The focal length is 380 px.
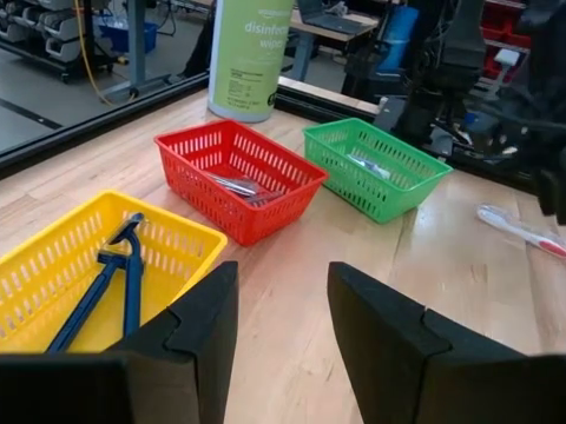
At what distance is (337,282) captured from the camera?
0.317 feet

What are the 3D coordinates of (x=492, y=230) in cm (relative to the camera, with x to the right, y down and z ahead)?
(25.1, 2.2, 48.2)

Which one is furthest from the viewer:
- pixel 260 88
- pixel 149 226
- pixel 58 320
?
pixel 260 88

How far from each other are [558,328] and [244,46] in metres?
0.479

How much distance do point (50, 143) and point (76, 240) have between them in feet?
0.654

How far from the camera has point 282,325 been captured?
11.77 inches

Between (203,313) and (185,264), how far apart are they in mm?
235

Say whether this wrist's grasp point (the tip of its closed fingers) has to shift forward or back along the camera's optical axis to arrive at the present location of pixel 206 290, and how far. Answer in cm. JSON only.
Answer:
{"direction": "back", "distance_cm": 2.5}

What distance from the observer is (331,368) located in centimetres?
27.9

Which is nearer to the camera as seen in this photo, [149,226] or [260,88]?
[149,226]

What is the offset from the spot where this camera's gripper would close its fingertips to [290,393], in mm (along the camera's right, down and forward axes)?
(4, 102, 146)

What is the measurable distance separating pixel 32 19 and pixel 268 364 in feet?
10.326

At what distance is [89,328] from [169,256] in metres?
0.078

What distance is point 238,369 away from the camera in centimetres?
26.1

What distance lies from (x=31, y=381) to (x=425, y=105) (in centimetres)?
63.2

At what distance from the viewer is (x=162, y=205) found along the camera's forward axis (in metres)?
0.388

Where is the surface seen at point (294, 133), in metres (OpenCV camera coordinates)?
(0.016, -0.121, 0.597)

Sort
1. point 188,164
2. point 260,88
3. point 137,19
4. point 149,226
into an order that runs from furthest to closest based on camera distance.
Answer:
point 137,19
point 260,88
point 188,164
point 149,226

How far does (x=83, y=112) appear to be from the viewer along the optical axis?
233.5 centimetres

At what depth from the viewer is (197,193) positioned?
0.373 metres

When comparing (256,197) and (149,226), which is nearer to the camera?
(149,226)

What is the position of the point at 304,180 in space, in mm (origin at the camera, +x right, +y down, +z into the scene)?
(22, -33, 408)

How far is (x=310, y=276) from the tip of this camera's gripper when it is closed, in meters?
0.244

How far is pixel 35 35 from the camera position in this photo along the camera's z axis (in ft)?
8.611

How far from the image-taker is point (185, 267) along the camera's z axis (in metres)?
0.299

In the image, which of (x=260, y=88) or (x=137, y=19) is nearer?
(x=260, y=88)

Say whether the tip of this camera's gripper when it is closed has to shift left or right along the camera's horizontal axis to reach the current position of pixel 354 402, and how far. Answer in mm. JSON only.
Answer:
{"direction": "right", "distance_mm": 47}
